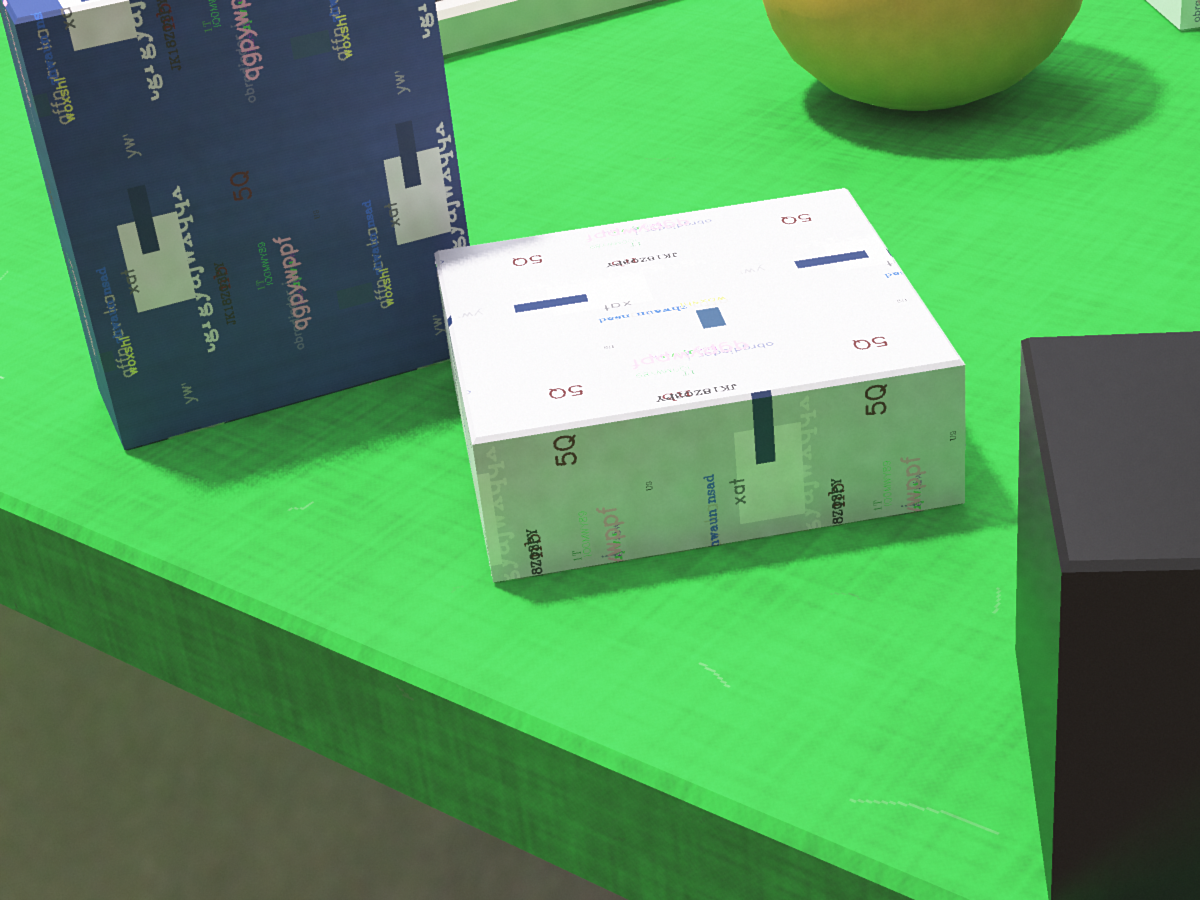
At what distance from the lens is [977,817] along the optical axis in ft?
0.893

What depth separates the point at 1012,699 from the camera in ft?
0.961

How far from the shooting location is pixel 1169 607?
0.227m

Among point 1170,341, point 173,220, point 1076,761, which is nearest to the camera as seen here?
point 1076,761

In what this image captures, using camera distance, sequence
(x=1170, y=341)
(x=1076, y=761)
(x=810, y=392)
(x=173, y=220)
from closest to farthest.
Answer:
(x=1076, y=761) → (x=1170, y=341) → (x=810, y=392) → (x=173, y=220)

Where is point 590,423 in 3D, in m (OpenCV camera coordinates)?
(-0.002, -0.004, 0.318)

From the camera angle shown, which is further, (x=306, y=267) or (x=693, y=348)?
(x=306, y=267)

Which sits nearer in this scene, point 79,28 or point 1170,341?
point 1170,341

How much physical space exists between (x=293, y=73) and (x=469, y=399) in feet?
0.249

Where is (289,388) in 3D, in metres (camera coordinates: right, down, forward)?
(-0.061, -0.012, 0.388)

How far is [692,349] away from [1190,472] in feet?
0.367

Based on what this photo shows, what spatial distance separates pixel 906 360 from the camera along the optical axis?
1.064 feet

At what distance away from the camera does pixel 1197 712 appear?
0.771 feet

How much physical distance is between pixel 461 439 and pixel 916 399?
3.62 inches

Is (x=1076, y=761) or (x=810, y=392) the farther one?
(x=810, y=392)

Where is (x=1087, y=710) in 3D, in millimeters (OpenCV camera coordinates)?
(58, 31, 236)

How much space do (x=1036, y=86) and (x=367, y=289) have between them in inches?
7.82

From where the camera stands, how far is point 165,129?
0.354m

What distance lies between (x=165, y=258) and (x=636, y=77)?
19.5 centimetres

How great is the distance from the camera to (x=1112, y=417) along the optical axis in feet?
0.827

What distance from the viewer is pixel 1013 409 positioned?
36.3cm

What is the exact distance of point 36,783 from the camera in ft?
2.906

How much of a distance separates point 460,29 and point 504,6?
14mm
